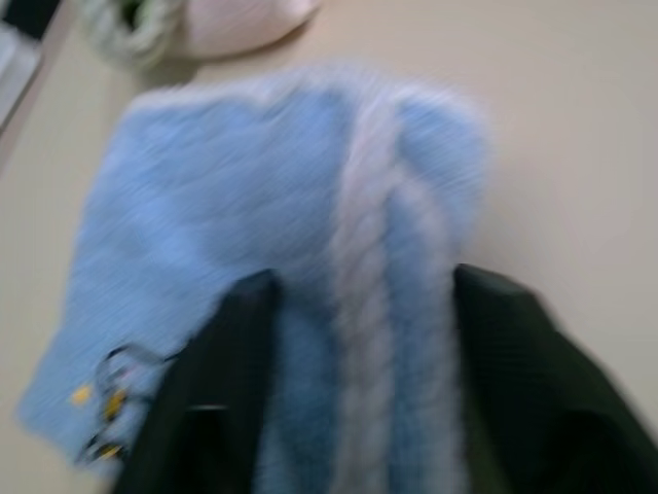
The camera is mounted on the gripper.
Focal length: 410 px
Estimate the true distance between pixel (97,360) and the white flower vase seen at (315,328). I don't see any white flower vase in this image.
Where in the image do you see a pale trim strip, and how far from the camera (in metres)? (360,206), 0.082 metres
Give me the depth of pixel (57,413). Approximately 0.117 metres
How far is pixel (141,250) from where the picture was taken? Approximately 0.121 metres
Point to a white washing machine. I can't tell, because I don't see any white washing machine.
